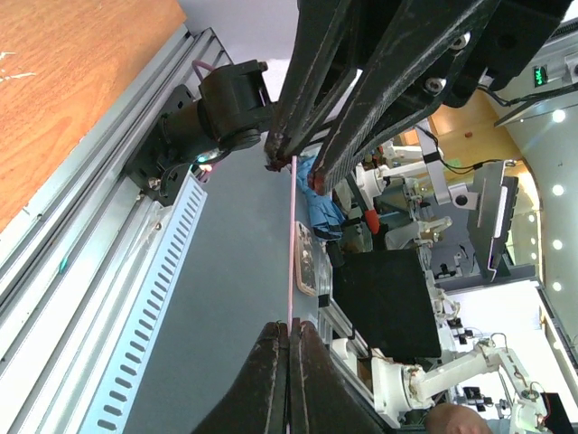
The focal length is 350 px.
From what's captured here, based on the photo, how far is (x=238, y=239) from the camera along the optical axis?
0.55 m

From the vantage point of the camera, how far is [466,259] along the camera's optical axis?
341.1 cm

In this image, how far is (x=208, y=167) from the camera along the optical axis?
0.51m

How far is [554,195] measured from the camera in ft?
13.23

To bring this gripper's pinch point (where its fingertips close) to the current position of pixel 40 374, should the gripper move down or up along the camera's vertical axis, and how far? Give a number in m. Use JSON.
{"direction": "down", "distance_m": 0.083}

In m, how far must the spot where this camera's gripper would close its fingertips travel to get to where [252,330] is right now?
0.44

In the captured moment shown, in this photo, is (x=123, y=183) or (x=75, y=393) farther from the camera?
(x=123, y=183)

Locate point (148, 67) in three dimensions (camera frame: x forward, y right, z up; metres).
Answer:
(0.466, -0.183, 0.195)

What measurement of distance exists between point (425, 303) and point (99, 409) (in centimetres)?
124.0

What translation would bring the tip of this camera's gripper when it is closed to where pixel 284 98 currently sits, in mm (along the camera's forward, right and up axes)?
(11, -1, 69)

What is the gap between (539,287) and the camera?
3223 mm

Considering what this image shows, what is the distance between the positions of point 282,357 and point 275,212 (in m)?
0.62

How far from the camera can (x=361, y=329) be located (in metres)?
1.37

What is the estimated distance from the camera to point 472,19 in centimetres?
10.0

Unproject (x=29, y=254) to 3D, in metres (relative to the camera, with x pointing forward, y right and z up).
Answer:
(0.279, -0.205, -0.032)

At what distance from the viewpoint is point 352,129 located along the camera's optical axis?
102 mm

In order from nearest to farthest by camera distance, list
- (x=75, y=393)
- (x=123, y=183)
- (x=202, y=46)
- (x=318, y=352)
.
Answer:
(x=318, y=352) < (x=75, y=393) < (x=123, y=183) < (x=202, y=46)

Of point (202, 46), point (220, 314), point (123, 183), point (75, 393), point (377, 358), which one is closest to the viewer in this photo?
point (75, 393)

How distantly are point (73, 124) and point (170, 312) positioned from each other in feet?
0.70

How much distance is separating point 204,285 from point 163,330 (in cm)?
8.7

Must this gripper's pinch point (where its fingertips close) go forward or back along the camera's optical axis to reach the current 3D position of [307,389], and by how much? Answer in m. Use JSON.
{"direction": "back", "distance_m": 0.037}

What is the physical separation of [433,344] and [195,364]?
1046mm

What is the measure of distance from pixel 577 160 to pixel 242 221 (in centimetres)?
443.5

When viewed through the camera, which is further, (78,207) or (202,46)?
(202,46)

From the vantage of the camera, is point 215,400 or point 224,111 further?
point 215,400

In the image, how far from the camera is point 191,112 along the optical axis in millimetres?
414

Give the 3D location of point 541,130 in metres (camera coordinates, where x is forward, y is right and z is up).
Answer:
(4.355, 3.176, 1.041)
